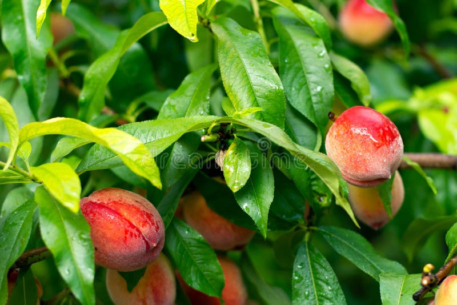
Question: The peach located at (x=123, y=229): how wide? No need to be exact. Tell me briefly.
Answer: 0.07 metres

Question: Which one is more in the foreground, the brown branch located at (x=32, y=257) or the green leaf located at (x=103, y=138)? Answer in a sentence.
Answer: The green leaf is closer.

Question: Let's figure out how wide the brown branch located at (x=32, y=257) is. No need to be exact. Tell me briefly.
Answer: About 0.01 metres.

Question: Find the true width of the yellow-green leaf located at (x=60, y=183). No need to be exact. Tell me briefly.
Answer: Around 0.02 metres across.

